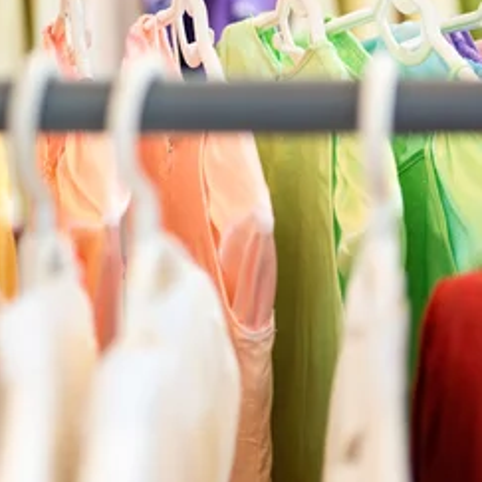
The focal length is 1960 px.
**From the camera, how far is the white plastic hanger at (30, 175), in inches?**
44.4 in.

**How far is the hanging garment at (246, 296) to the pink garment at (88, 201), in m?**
0.144 m.

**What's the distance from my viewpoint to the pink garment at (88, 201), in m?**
1.453 m.

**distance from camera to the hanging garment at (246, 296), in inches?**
54.9 in.

